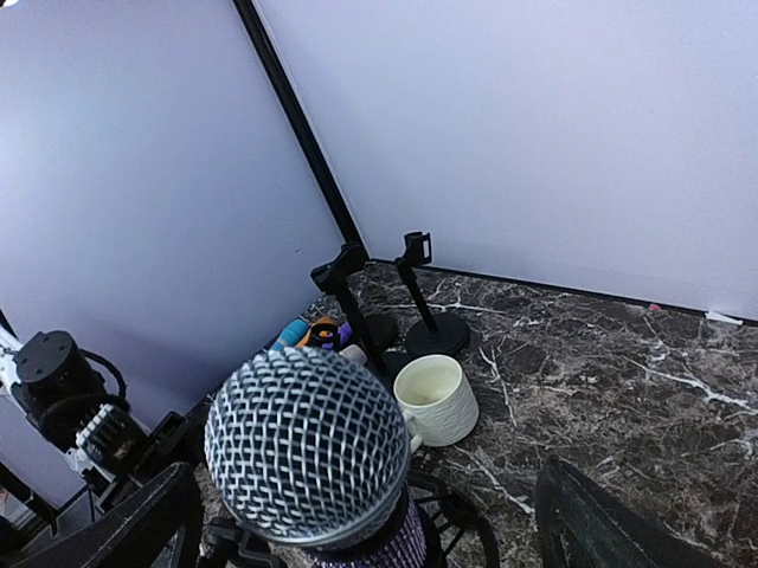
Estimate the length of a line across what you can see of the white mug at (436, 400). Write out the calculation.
Actual size ≈ 12.2 cm
Edge pixels: (423, 356), (449, 444)
Apparent size = √((449 − 423)² + (444 − 356)²) = 92 px
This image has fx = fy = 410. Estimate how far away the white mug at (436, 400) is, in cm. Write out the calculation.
Distance = focal length × actual size ÷ apparent size = 410 × 12.2 ÷ 92 = 54.4 cm
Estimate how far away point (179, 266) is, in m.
0.79
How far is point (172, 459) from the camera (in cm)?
25.1
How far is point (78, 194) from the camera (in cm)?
62.9
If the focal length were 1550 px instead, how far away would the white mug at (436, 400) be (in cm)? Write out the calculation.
Distance = focal length × actual size ÷ apparent size = 1550 × 12.2 ÷ 92 = 205.5 cm
